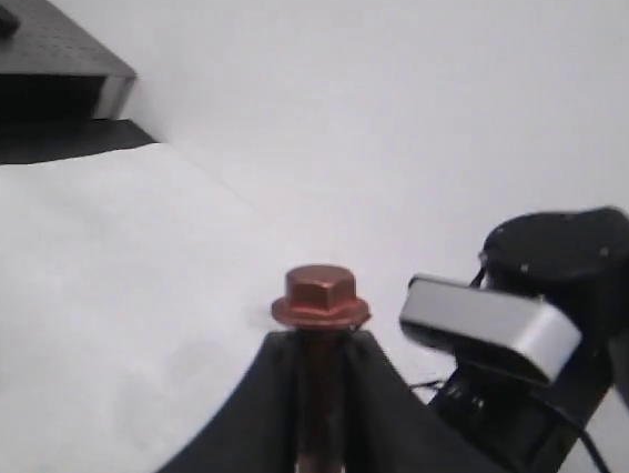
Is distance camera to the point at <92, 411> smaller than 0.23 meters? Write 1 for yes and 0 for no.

0

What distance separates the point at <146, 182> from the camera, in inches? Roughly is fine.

27 inches

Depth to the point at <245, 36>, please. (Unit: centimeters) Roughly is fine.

69 centimeters

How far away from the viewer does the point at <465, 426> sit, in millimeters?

272 millimeters

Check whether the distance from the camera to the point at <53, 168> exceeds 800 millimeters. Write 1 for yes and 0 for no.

0

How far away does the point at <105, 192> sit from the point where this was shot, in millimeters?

628 millimeters

